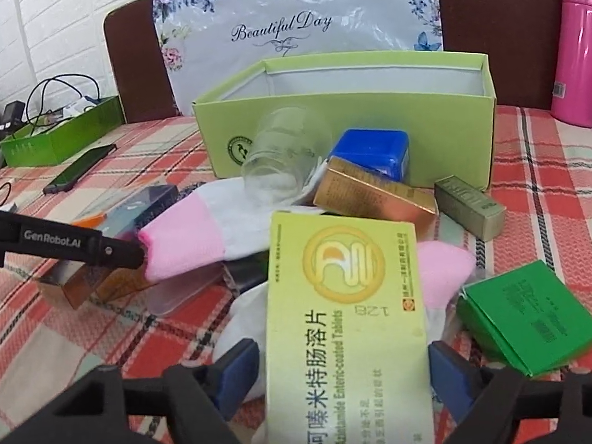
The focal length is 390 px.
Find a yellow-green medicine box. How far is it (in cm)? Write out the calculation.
Pixel: (345, 320)
Edge pixels: (265, 332), (426, 333)
Size in pixels = sqrt((426 - 265)**2 + (333 - 332)**2) = 161 px
Actual size ~ 5.6 cm
Distance from the camera = focal length * actual size / size in pixels = 390 * 5.6 / 161 = 13.6 cm
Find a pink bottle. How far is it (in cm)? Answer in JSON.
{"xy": [583, 49], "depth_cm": 35.5}
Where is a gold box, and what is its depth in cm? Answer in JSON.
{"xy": [376, 200], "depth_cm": 26.2}
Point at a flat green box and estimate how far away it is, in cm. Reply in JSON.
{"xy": [527, 315], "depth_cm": 18.1}
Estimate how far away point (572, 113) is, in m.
0.40
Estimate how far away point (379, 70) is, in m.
0.42
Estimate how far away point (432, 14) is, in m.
0.45
